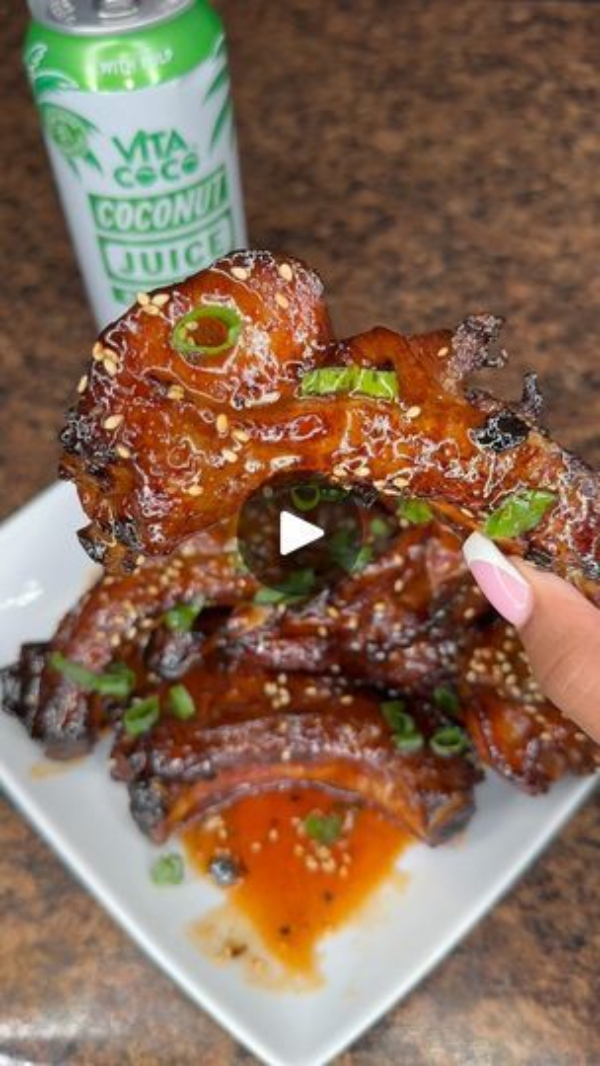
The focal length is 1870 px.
Which is bigger, the sliced green onion located at (350, 381) or the caramelized pork rib located at (287, 753)? Answer: the caramelized pork rib
The sliced green onion located at (350, 381) — how wide is it in reality (cm)? Answer: approximately 0.7 centimetres
Find the distance between the caramelized pork rib located at (287, 753) and the camera. Answer in cm. Answer: approximately 52.5 centimetres
How far is the sliced green onion located at (350, 381) located from the caramelized pork rib located at (287, 753) (cm)? Answer: approximately 12.9 centimetres
